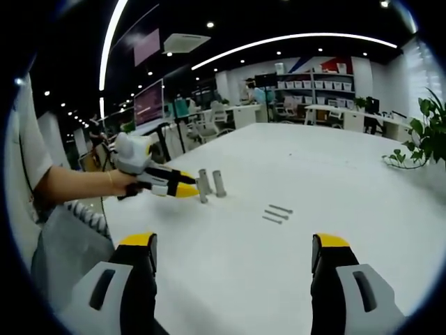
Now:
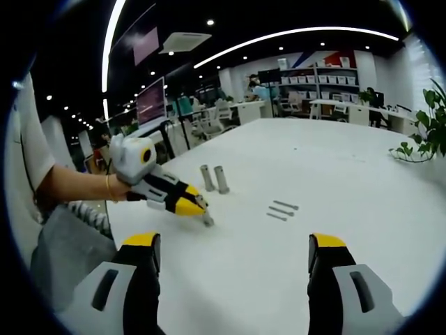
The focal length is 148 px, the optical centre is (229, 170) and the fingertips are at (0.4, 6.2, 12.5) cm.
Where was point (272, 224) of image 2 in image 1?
[268, 227]
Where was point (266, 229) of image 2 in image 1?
[262, 232]
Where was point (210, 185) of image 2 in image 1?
[208, 189]
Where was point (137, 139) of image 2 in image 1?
[140, 137]
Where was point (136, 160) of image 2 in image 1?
[142, 153]
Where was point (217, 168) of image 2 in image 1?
[215, 172]
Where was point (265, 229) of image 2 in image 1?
[262, 232]
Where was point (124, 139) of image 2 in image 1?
[128, 136]
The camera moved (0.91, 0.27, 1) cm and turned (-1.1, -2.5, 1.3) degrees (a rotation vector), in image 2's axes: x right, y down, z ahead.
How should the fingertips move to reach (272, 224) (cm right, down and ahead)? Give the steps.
In image 1: (268, 227)
Lens distortion: small
Without the rotation = (268, 227) rotated by (1.1, 2.5, -1.3) degrees = (276, 223)
Shift in x = 276 − 272 = 4 px, too small to triangulate
Depth by eye ≈ 23.7 cm
Right of the camera ≈ 7.4 cm
Down from the camera ≈ 9.3 cm
Offset = (right, down, depth) − fingertips = (7.4, 9.3, 23.7) − (0.4, 6.2, 12.5) = (7.0, 3.1, 11.2) cm
Between the fingers? no
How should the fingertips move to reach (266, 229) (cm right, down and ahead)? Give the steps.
In image 1: (262, 232)
Lens distortion: small
Without the rotation = (262, 232) rotated by (1.1, 2.5, -1.3) degrees = (270, 229)
Shift in x = 270 − 266 = 4 px, too small to triangulate
Depth by eye ≈ 23.0 cm
Right of the camera ≈ 6.2 cm
Down from the camera ≈ 10.0 cm
Offset = (right, down, depth) − fingertips = (6.2, 10.0, 23.0) − (0.4, 6.2, 12.5) = (5.8, 3.8, 10.5) cm
Between the fingers? no
